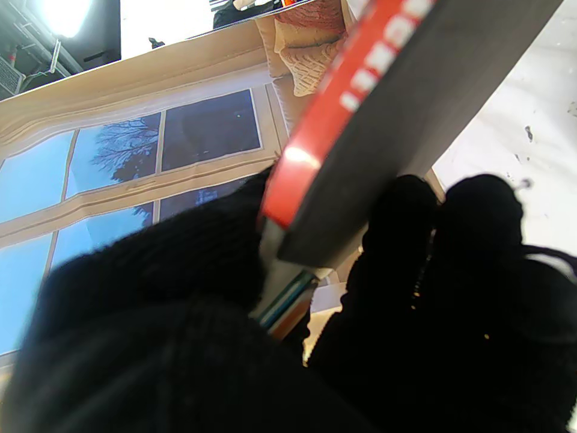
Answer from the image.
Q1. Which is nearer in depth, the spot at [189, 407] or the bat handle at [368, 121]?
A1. The spot at [189, 407], I think.

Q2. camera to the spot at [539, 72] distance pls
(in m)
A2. Looks like 0.213 m.

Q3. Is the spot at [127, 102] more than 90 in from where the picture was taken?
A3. nope

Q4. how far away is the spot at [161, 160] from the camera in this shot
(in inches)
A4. I'd say 28.7 in.

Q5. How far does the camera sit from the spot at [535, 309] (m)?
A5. Roughly 0.073 m from the viewpoint.

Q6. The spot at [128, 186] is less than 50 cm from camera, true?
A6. nope

